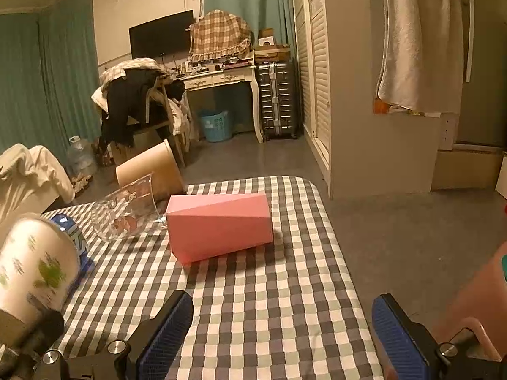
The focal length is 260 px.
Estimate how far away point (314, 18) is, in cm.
131.3
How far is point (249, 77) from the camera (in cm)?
194.2
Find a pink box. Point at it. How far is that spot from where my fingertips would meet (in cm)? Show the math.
Where the fingertips would meet: pixel (285, 296), depth ≈ 12.9 cm
Pink box: pixel (207, 225), depth ≈ 22.8 cm
Ahead = object depth - fingertip depth = 22.8 - 12.9 = 9.9 cm
Right of the fingertips ≈ -7.0 cm
Down from the fingertips ≈ -3.6 cm
Distance = √(ahead² + right² + down²) = √(9.9² + (-7.0)² + (-3.6)²) = 12.6 cm
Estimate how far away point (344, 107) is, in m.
1.07
